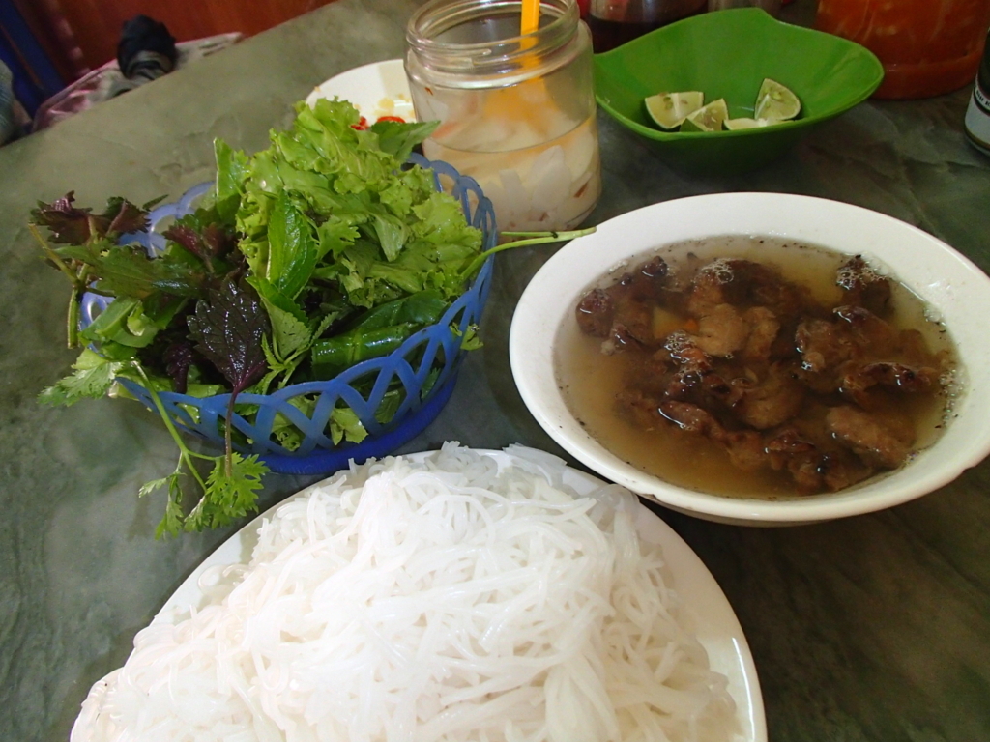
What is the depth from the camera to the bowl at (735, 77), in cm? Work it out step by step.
Edge pixels: (635, 134), (860, 44)
True size across the line of sight ≈ 15.4 cm
Apparent size = sqrt((860 - 635)^2 + (134 - 44)^2) = 242 px
Focal length ≈ 800 px
Depth = focal length * true size / apparent size = 800 * 15.4 / 242 = 50.9 cm
